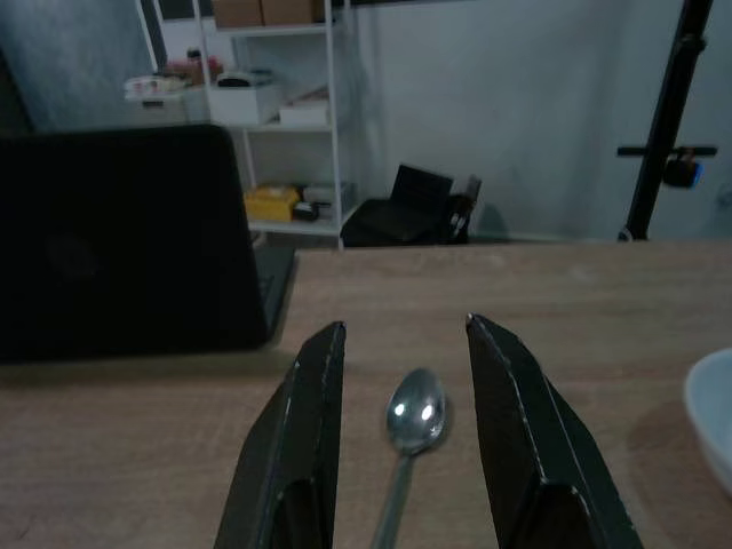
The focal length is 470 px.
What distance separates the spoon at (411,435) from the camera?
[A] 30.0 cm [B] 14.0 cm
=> A
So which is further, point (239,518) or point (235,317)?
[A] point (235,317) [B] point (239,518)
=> A
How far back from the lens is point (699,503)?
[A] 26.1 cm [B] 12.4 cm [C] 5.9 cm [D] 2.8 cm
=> A
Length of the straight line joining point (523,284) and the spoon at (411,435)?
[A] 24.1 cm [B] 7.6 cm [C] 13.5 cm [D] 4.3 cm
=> A
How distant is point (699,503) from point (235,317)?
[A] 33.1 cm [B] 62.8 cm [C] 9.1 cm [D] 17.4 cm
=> A
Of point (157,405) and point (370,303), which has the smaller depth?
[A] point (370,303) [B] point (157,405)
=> B
